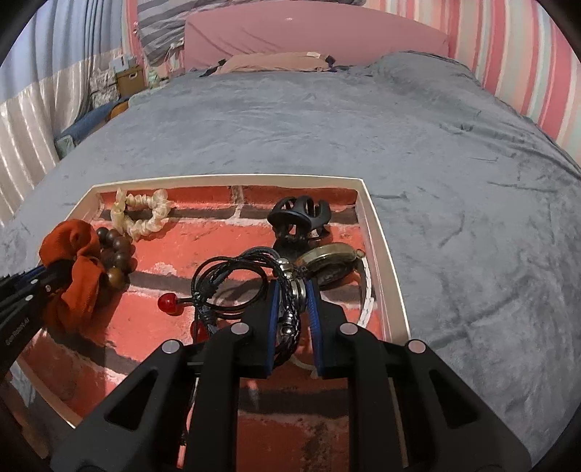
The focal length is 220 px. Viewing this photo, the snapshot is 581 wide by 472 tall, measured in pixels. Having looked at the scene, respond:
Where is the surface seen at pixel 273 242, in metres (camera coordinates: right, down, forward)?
(-0.014, 0.009, 0.189)

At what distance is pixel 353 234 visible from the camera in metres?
0.194

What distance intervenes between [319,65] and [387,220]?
131.7 cm

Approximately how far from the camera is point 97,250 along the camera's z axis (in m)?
0.147

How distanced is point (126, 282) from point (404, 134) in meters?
0.502

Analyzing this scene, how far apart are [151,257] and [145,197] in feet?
0.228

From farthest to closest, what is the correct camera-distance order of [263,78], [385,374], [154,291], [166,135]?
[263,78] → [166,135] → [154,291] → [385,374]

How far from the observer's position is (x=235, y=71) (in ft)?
3.330

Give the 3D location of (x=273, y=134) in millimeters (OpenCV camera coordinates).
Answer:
(-29, -160, 346)

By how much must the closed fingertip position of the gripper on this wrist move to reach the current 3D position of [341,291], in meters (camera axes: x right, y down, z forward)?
(0.036, 0.007, 0.027)

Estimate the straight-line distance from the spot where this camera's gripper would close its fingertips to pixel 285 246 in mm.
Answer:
46

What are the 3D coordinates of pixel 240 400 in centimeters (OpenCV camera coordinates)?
(-3.0, 10.0, 10.3)

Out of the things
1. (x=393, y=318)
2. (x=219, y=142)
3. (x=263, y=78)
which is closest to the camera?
(x=393, y=318)

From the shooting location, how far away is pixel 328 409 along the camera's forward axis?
0.099m

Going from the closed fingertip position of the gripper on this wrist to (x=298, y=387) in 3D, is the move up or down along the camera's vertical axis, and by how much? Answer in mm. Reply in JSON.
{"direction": "down", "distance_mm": 56}

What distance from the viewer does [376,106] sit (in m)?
0.520

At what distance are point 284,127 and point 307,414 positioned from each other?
39.5 cm

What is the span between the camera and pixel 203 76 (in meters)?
0.987

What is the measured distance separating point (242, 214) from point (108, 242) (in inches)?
5.52

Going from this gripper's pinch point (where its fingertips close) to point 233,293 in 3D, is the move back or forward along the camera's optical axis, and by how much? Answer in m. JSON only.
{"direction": "forward", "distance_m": 0.026}

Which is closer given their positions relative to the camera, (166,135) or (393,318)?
(393,318)

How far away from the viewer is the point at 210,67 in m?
1.225

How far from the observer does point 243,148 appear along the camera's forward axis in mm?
309

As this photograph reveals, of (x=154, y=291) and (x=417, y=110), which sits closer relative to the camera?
(x=154, y=291)

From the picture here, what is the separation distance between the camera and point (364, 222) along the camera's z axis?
0.189m

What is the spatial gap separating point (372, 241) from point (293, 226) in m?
0.062

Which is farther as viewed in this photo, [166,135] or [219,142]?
[166,135]
